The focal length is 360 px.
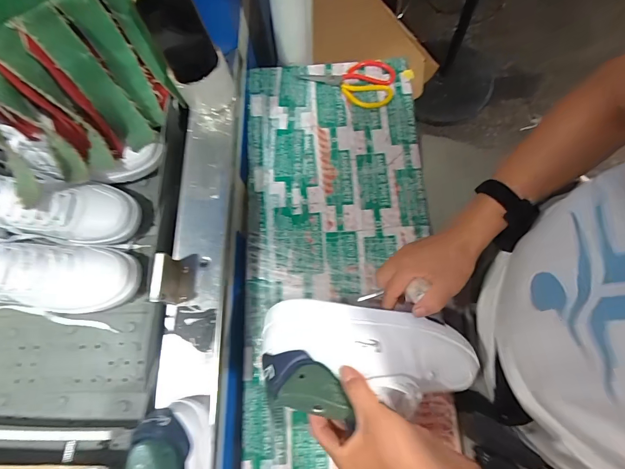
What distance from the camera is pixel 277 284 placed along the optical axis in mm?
603

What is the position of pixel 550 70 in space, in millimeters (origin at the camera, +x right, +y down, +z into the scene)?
(1022, -704, 1555)

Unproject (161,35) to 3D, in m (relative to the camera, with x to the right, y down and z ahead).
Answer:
(-0.387, -0.509, 0.925)

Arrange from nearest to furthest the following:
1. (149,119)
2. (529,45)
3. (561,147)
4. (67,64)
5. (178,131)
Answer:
(561,147)
(67,64)
(149,119)
(178,131)
(529,45)

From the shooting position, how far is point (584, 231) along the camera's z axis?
0.35 metres

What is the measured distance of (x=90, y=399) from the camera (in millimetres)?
559

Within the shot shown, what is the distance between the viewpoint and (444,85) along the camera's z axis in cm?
142.3

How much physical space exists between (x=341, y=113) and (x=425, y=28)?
103.5cm

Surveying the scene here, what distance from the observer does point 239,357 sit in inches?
22.41

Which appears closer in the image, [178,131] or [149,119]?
[149,119]

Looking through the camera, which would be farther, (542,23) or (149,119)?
(542,23)

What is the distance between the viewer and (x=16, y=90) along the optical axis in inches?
19.04

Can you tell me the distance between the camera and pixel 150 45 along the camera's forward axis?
553 millimetres

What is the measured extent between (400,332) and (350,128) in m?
0.40

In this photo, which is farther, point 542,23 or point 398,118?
point 542,23

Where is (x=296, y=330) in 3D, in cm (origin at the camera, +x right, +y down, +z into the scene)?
(-1.9, 11.8, 44.4)

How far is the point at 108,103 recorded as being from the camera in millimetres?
543

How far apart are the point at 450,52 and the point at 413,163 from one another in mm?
996

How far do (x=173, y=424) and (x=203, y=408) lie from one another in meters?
0.06

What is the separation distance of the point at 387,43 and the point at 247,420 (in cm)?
122.6

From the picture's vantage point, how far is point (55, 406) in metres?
0.56

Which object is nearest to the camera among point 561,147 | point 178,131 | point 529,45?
point 561,147

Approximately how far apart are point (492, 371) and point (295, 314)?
292mm
